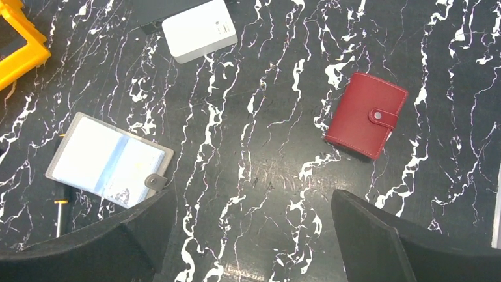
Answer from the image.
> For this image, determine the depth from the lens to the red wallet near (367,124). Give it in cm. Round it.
I'd say 37 centimetres.
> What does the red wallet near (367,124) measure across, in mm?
78 millimetres or so.
